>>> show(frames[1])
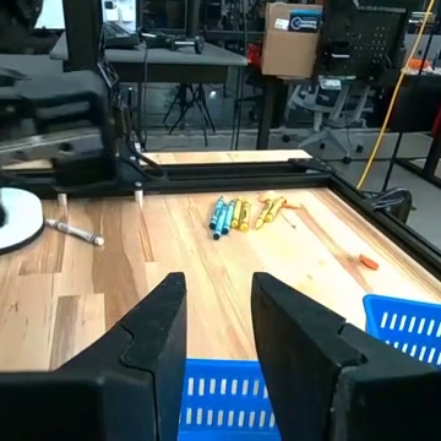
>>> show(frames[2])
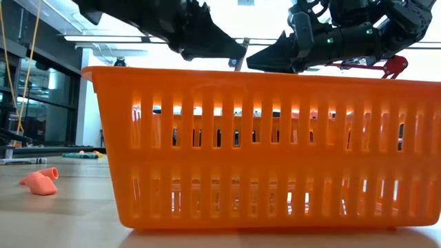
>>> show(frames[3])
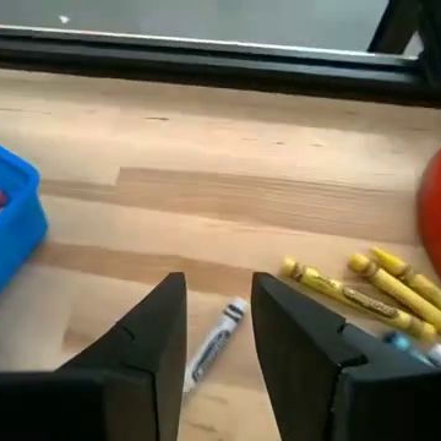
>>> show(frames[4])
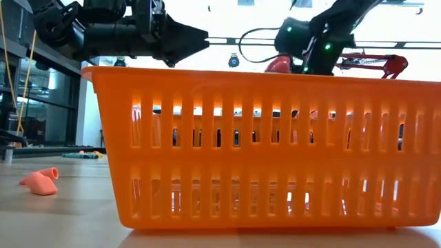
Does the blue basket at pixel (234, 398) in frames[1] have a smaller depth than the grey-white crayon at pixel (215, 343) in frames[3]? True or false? False.
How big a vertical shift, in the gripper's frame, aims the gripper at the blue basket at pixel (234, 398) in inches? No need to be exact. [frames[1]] Down 6 in.
